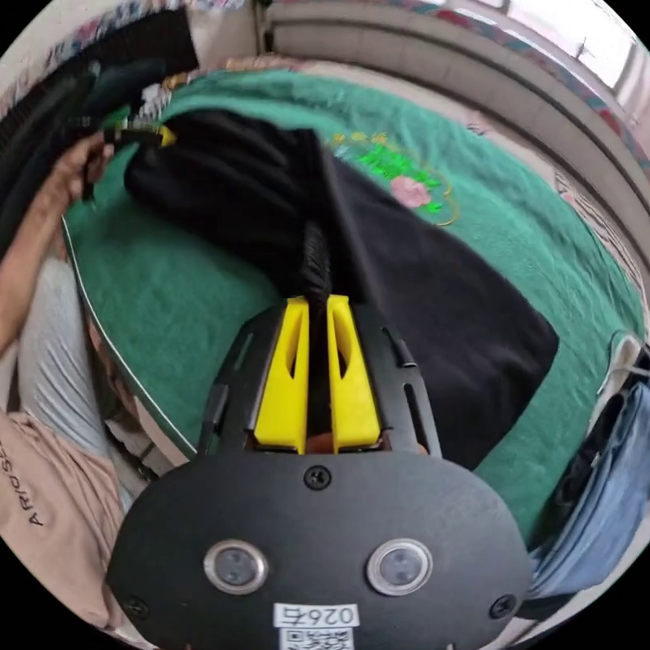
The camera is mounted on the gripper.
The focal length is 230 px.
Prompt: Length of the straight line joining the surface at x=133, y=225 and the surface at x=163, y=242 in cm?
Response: 9.8 cm

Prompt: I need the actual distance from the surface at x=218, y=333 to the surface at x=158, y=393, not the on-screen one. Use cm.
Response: 11.4 cm

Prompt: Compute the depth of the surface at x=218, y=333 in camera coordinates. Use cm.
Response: 25.2 cm

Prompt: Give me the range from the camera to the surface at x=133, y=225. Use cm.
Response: 29.1 cm

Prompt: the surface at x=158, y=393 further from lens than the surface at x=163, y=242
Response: No

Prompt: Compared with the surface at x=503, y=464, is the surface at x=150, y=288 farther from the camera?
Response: Yes

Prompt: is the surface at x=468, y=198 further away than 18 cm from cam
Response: Yes

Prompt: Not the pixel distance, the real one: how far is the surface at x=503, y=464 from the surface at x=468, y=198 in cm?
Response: 41.5 cm

